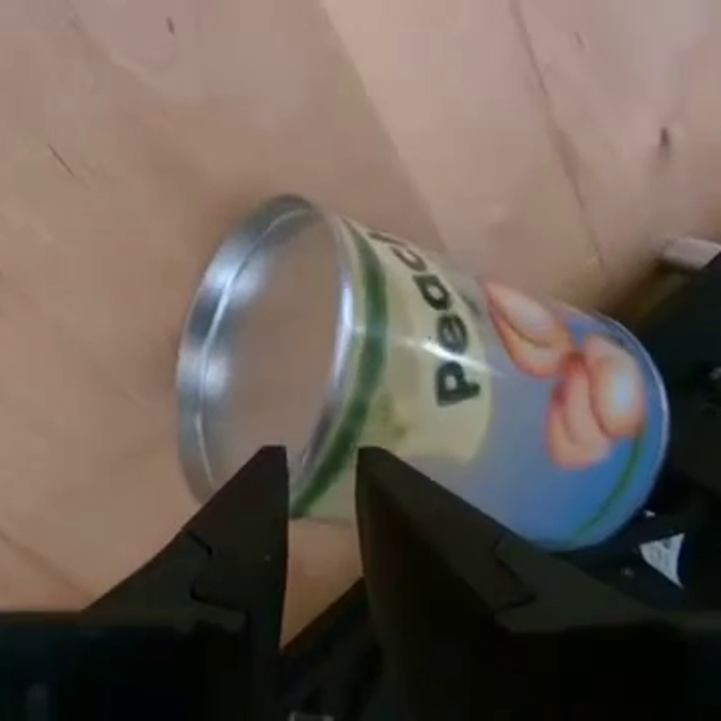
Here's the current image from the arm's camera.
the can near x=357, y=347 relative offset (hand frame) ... 0.5 cm to the right / 2.0 cm up / 0.6 cm forward.
